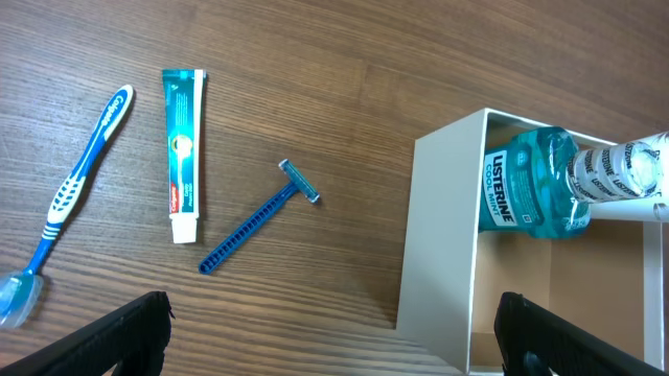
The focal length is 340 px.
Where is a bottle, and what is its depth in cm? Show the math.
Pixel: (545, 182)
Edges: (565, 237), (574, 143)
Apparent span = √((574 - 565)² + (237 - 143)²) = 94 px
Actual span ≈ 6.1 cm
Depth = focal length × actual span / apparent span = 340 × 6.1 / 94 = 22.1 cm
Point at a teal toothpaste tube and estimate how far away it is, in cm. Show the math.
Pixel: (182, 79)
Edges: (183, 69), (183, 242)
Apparent span = 242 - 69 = 173 px
Actual span ≈ 14.2 cm
Depth = focal length × actual span / apparent span = 340 × 14.2 / 173 = 27.9 cm
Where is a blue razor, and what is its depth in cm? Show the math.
Pixel: (298, 184)
Edges: (206, 274), (304, 176)
Apparent span = √((304 - 206)² + (274 - 176)²) = 139 px
Actual span ≈ 11.0 cm
Depth = focal length × actual span / apparent span = 340 × 11.0 / 139 = 26.9 cm
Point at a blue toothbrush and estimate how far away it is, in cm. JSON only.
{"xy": [22, 283], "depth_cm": 22.9}
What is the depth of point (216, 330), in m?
0.271
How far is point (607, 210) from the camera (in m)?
0.251
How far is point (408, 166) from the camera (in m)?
0.336
